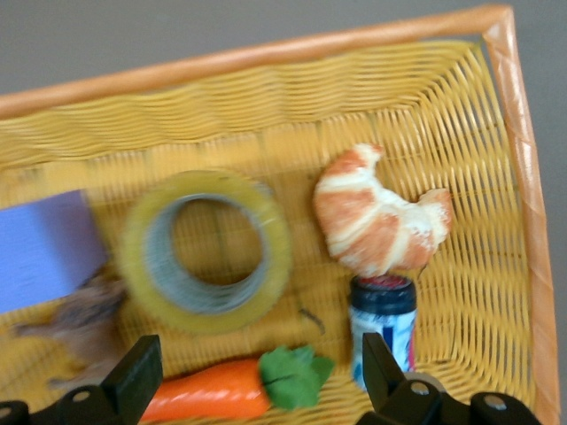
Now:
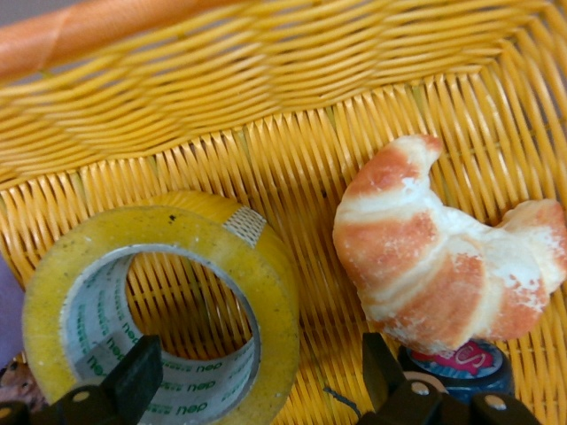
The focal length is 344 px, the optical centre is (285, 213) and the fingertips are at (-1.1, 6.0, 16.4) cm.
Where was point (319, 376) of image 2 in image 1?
[297, 302]
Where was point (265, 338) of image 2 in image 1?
[270, 256]
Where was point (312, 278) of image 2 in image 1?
[299, 232]
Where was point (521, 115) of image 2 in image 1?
[431, 137]
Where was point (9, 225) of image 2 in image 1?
[96, 181]
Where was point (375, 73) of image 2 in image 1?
[346, 104]
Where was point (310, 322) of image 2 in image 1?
[294, 263]
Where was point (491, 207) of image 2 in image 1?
[413, 193]
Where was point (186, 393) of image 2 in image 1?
[212, 298]
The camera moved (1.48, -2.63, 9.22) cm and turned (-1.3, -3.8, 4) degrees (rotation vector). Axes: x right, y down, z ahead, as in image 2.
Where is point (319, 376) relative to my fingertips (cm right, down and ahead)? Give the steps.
Match in image 1: (297, 302)
Lens distortion: small
Corrected for the turn = (297, 302) rotated by (1.3, 3.8, -4) degrees = (326, 292)
Parallax in y = 292 - 376 = -84 px
Pixels from centre = 292 - 213 = 79 px
Depth = (focal length * move down - pixels from centre * move ahead) / parallax = (344 * (-2.63) - 79 * 9.22) / (-84) = (-904.72 - 728.38) / (-84) = -1633.1 / (-84) = 19.4 cm
Right of the camera = (x - centre x) * depth / focal length = (319 - 285) * 19.4 / 344 = 1.9 cm
Down from the camera = (y - centre y) * depth / focal length = (376 - 213) * 19.4 / 344 = 9.2 cm
From the fingertips = (right, down, depth) - fingertips = (1.9, 9.2, 19.4) - (-1.1, 6.0, 16.4) = (3.0, 3.2, 3.0) cm
Would the fingertips close on that exact spot? no
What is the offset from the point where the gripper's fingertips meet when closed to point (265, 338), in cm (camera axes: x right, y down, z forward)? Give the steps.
Match in image 1: (270, 256)
Lens distortion: small
Corrected for the turn = (270, 256) rotated by (1.3, 3.8, -4) degrees = (296, 248)
Parallax in y = 248 - 338 = -90 px
Pixels from centre = 248 - 213 = 35 px
Depth = (focal length * move down - pixels from centre * move ahead) / parallax = (344 * (-2.63) - 35 * 9.22) / (-90) = (-904.72 - 322.7) / (-90) = -1227.42 / (-90) = 13.6 cm
Right of the camera = (x - centre x) * depth / focal length = (265 - 285) * 13.6 / 344 = -0.8 cm
Down from the camera = (y - centre y) * depth / focal length = (338 - 213) * 13.6 / 344 = 4.9 cm
From the fingertips = (right, down, depth) - fingertips = (-0.8, 4.9, 13.6) - (-1.1, 6.0, 16.4) = (0.3, -1.1, -2.8) cm
Would the fingertips close on that exact spot? maybe
